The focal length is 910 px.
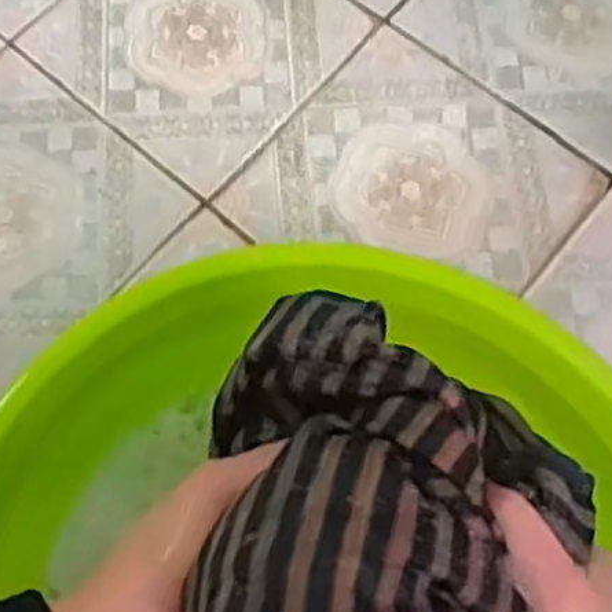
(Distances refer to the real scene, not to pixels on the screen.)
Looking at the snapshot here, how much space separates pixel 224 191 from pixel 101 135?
0.102 m

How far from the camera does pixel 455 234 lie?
2.098 ft

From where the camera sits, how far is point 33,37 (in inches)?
26.40

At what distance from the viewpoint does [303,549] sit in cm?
26.0

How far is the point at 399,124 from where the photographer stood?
666 millimetres

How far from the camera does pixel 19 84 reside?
25.77 inches

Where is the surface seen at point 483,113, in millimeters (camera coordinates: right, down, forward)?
(127, -142, 672)

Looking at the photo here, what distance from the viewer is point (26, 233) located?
0.617m

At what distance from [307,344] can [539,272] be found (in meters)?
0.365

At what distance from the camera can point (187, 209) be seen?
2.081 feet

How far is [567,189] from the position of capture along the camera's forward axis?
65.6 cm

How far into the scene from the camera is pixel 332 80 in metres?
0.674

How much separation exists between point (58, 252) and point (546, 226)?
0.337 meters

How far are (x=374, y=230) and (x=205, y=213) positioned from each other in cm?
11.8

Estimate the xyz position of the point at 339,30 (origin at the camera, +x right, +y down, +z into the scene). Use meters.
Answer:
(0.025, -0.212, 0.689)

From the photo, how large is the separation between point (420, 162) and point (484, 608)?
0.429m

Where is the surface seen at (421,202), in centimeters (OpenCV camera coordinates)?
(7.9, -7.4, 64.5)
